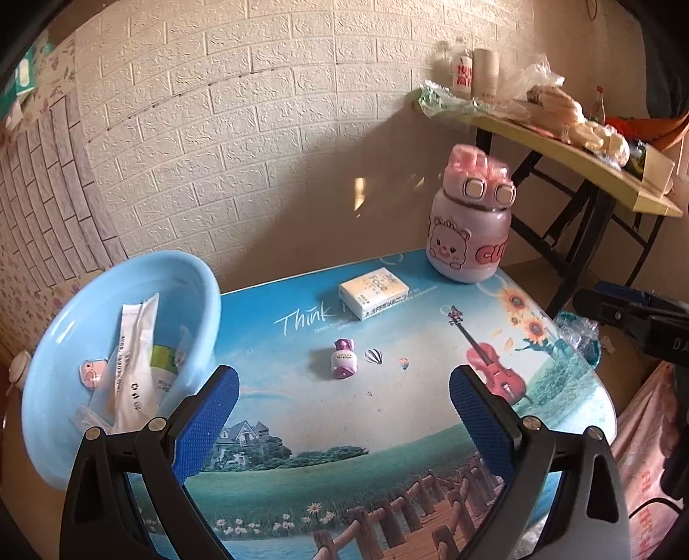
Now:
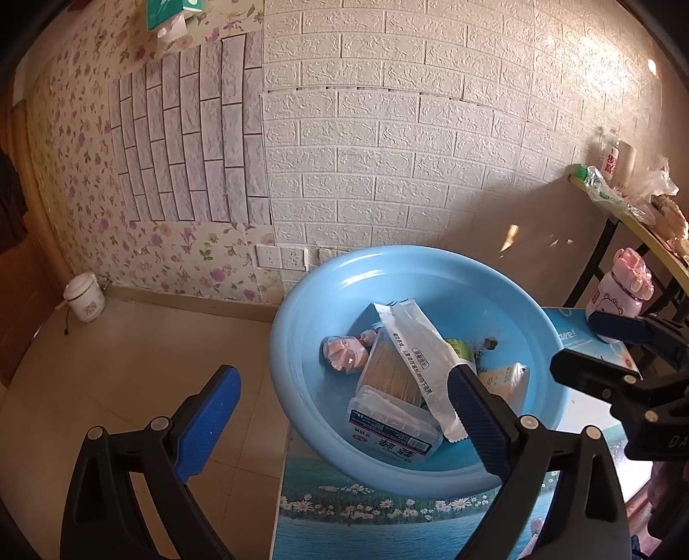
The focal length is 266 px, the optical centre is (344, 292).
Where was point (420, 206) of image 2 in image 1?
[245, 195]
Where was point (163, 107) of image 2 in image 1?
[25, 184]
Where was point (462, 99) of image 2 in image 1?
[252, 72]
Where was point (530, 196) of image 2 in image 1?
[368, 141]
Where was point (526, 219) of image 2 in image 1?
[372, 167]
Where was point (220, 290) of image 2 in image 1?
hidden
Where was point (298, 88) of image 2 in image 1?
[108, 129]
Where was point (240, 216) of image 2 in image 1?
[104, 260]
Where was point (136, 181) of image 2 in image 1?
[26, 256]
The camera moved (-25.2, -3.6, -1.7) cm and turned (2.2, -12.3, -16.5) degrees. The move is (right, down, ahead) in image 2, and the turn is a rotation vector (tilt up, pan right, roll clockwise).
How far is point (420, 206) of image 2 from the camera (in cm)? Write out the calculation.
In image 1: (245, 195)
Lens distortion: too large to triangulate
Depth by eye ≈ 68.3 cm
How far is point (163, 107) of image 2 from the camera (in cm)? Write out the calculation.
In image 1: (25, 184)
Lens distortion: too large to triangulate
Depth by eye ≈ 51.4 cm
